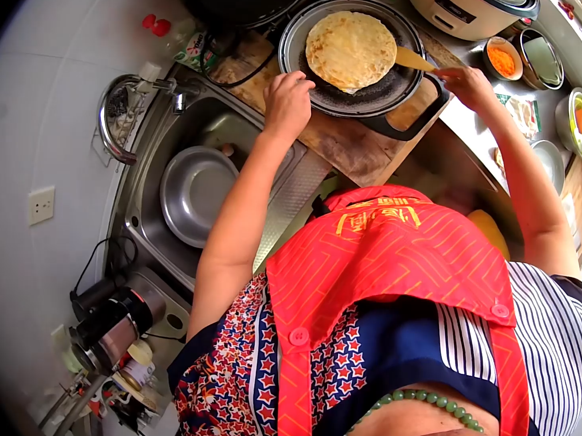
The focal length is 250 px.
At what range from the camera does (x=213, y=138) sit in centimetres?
79.4

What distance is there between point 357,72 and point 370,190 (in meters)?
0.250

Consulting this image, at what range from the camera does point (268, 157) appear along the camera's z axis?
0.367 m

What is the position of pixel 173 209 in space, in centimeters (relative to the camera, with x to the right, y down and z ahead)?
(-42.5, -3.0, 81.5)

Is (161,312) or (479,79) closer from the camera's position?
(479,79)

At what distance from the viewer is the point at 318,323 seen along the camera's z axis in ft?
0.608

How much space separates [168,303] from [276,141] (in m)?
0.631

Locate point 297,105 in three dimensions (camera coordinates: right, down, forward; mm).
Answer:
(6, -179, 362)

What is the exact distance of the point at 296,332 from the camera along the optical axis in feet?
0.604

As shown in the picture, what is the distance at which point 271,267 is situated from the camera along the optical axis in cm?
26.8

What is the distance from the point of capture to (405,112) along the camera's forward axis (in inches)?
18.89

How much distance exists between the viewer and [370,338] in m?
0.159

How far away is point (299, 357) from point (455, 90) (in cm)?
45.6

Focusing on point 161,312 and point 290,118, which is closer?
point 290,118

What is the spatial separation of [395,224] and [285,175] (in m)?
0.400

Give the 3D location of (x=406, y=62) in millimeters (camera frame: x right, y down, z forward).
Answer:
(219, -320, 384)

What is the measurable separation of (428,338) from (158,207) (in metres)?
0.897

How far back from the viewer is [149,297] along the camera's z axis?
2.113ft

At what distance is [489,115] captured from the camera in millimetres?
263

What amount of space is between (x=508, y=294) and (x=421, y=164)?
128.3cm
